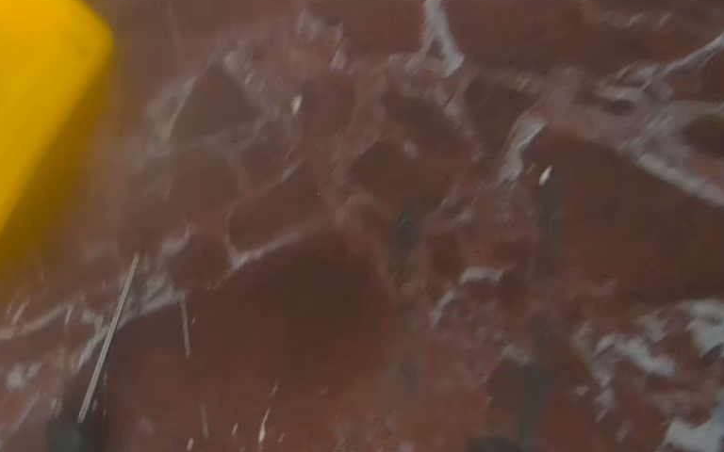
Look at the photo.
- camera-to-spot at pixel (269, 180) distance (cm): 29
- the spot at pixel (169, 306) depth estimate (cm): 27
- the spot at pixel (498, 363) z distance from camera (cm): 27
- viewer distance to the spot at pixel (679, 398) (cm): 27
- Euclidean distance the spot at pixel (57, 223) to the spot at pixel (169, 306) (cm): 7
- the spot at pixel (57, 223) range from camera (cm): 27
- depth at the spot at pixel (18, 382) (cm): 25
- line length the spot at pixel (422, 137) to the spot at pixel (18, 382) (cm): 20
